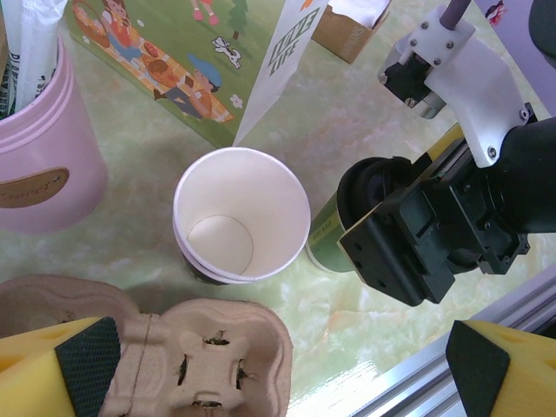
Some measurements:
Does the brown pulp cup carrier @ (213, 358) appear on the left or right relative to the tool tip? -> left
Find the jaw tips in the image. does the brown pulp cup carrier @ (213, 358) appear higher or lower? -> lower
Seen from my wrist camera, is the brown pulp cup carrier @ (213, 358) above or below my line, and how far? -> 16.8 centimetres down
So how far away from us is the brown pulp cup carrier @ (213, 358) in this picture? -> about 27.6 centimetres
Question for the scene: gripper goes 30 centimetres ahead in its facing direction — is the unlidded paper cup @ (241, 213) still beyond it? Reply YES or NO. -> NO
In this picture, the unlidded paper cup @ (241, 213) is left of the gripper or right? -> left
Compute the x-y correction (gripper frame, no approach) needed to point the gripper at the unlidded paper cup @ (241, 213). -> 3.7 centimetres left and 8.1 centimetres down
